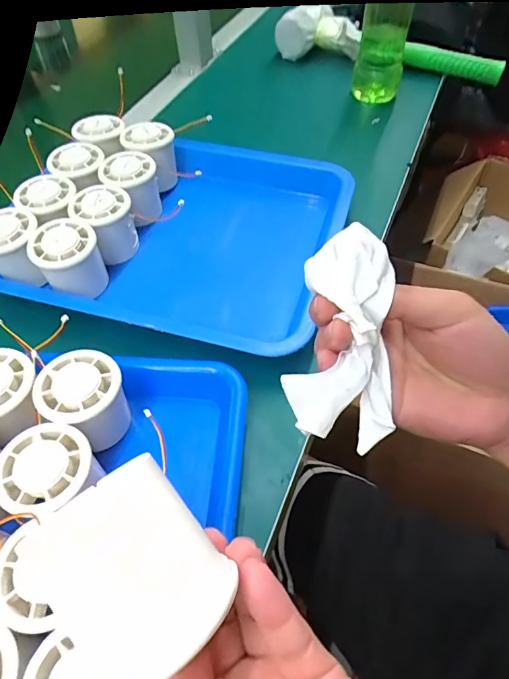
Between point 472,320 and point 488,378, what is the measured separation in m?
0.034

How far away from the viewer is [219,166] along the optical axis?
0.500 meters

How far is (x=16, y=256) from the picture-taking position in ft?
1.295

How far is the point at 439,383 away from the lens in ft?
0.847

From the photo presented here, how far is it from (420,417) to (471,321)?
0.060m

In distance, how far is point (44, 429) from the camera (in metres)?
0.290

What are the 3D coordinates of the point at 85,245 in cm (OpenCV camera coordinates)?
(-14.6, -8.1, 39.0)

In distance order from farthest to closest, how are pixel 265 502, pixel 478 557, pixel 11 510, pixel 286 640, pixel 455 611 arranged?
pixel 478 557, pixel 455 611, pixel 265 502, pixel 11 510, pixel 286 640

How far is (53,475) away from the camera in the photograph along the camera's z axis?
0.271m

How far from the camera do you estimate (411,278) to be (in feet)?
2.939

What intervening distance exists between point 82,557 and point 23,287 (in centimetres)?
30.1

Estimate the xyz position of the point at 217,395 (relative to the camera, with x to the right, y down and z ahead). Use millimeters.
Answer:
(-29, 44, 352)

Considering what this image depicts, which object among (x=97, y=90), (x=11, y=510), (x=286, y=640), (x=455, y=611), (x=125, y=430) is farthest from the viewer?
(x=97, y=90)

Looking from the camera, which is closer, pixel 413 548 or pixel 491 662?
pixel 491 662

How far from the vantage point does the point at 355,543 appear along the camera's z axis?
0.503 metres

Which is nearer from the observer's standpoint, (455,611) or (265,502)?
(265,502)

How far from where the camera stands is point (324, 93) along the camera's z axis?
2.122ft

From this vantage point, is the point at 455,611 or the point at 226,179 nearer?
the point at 455,611

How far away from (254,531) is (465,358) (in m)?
0.170

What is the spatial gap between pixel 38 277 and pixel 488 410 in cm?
37.2

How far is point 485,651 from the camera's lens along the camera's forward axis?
360 millimetres

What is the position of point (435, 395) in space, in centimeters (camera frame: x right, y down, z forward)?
(10.2, 3.2, 25.5)

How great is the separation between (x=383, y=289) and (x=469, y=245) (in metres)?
0.707
